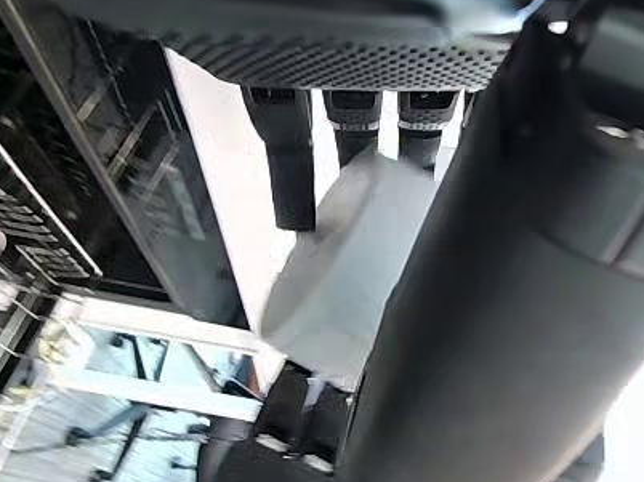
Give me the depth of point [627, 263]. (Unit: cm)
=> 4.3 cm
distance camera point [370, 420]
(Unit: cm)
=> 7.8 cm
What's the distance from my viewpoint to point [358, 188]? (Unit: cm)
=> 12.6 cm
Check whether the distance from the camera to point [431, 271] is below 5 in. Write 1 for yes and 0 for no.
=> 1
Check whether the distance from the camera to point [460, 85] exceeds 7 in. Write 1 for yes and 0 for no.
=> 0
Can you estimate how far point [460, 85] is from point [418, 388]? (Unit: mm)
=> 56 mm
